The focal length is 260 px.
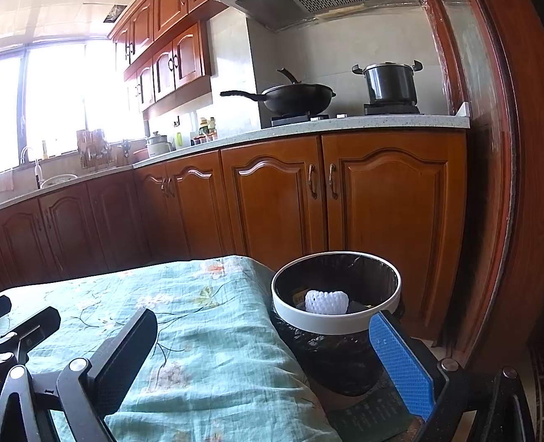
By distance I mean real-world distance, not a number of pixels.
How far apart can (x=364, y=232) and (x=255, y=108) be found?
859mm

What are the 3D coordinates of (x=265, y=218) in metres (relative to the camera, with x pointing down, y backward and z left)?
(-0.011, -1.003, 0.024)

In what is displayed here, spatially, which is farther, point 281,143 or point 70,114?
point 70,114

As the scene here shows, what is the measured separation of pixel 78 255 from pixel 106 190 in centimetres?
46.4

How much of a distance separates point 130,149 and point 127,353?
2.194m

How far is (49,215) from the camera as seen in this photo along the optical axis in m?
1.106

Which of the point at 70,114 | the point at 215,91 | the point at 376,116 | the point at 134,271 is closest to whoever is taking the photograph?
the point at 134,271

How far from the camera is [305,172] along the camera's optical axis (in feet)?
2.770

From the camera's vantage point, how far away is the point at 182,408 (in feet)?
0.615

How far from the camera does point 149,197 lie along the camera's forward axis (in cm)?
150.6

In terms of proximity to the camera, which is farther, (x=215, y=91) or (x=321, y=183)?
(x=215, y=91)

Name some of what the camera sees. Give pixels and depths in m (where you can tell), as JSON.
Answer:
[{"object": "bin", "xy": [335, 320], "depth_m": 0.287}, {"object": "white foam net", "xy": [327, 300]}]

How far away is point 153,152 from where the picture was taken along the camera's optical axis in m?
1.718

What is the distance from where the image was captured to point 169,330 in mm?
317

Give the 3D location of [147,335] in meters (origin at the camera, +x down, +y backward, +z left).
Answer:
(0.050, -0.094, 0.055)

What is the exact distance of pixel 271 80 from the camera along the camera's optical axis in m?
1.275

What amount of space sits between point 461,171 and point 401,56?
81.2 centimetres

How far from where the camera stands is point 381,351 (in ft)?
0.307
